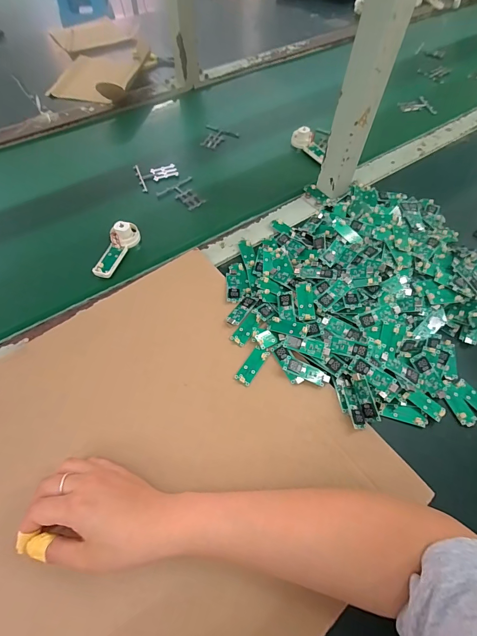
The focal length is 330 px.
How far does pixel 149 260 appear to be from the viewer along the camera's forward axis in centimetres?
47.3

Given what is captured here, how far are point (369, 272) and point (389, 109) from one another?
493 mm

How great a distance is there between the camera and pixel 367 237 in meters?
0.45

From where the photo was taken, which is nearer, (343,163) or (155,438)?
(155,438)

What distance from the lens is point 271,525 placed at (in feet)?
0.85

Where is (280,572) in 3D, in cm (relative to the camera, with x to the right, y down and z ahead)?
(3.1, 19.2, 24.8)

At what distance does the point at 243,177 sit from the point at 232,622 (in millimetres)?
573

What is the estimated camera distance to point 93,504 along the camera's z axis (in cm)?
25.7

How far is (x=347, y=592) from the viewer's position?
239 millimetres

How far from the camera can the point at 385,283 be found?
15.95 inches

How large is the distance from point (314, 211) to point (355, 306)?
0.19m

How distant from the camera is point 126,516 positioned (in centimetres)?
25.5

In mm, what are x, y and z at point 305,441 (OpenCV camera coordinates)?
(69, 127, 339)

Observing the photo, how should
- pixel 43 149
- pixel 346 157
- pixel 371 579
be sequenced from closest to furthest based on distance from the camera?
pixel 371 579 → pixel 346 157 → pixel 43 149

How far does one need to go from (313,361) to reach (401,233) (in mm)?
222

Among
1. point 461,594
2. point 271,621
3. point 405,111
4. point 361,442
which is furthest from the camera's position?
point 405,111

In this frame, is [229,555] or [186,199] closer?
[229,555]

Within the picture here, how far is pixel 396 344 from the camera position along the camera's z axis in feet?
1.22

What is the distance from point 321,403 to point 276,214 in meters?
0.29

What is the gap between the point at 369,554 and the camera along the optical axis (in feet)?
0.79

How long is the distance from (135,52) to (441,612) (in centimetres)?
101.1

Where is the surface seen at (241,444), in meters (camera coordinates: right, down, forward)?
(0.003, 0.128, 0.333)
